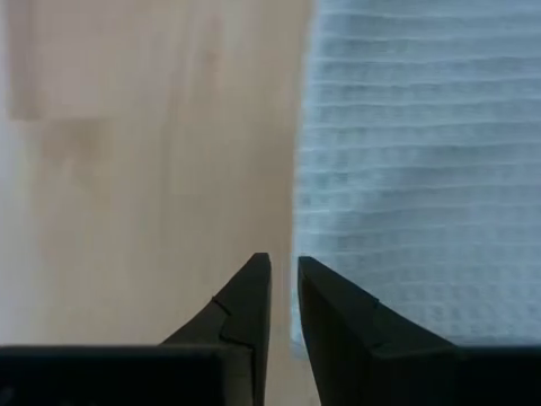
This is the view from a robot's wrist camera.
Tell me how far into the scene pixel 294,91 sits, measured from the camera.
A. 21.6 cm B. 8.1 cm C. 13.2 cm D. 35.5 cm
C
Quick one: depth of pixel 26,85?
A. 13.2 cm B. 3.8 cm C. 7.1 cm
A
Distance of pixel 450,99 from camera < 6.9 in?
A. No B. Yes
B
